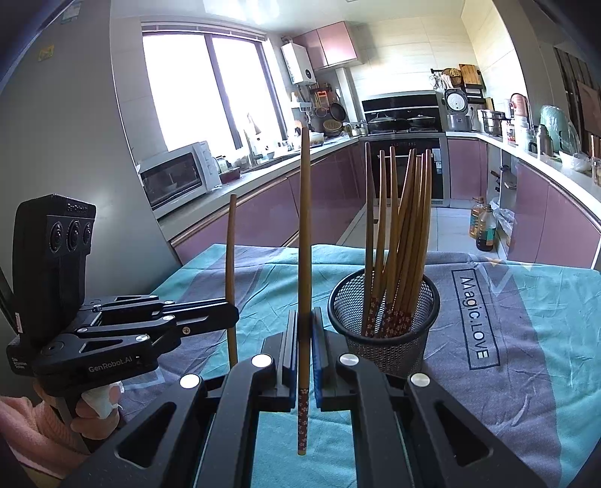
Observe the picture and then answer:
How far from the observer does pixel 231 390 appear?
0.06m

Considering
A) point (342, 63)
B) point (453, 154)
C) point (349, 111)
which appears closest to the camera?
point (453, 154)

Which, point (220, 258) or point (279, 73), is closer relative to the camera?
point (220, 258)

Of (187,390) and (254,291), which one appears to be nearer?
(187,390)

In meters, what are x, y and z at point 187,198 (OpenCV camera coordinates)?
(-0.496, -0.268, 0.879)

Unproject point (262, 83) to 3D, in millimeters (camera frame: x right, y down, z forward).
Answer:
(-413, -1804, 1824)

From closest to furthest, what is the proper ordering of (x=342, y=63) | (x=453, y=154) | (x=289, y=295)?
(x=289, y=295), (x=453, y=154), (x=342, y=63)

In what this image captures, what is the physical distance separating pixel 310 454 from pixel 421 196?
248mm

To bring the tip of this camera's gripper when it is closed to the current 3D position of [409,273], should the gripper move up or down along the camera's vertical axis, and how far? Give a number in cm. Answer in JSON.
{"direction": "up", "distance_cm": 2.5}

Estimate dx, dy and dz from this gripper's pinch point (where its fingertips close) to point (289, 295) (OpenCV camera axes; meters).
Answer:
(-0.022, 0.017, 0.224)

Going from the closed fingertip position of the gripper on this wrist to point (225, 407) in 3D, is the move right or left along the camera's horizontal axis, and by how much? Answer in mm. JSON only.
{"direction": "left", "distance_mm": 24}

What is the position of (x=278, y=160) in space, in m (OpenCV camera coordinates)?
(-0.184, -0.745, 1.606)

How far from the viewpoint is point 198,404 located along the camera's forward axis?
0.195ft

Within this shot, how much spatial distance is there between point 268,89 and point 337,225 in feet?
5.36

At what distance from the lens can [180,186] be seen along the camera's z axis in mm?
847

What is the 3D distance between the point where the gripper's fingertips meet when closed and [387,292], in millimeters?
91

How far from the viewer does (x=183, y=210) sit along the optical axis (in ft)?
2.67

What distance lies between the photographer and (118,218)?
42.9cm

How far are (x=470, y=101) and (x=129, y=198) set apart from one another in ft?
9.53

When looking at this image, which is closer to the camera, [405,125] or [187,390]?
[187,390]

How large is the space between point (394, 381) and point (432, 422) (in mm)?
27

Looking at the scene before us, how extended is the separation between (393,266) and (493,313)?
0.17 metres

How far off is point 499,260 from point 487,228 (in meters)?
1.45

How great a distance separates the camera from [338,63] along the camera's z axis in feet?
6.08

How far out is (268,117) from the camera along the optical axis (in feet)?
6.56

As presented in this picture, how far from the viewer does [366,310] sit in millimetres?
197

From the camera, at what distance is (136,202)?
470mm
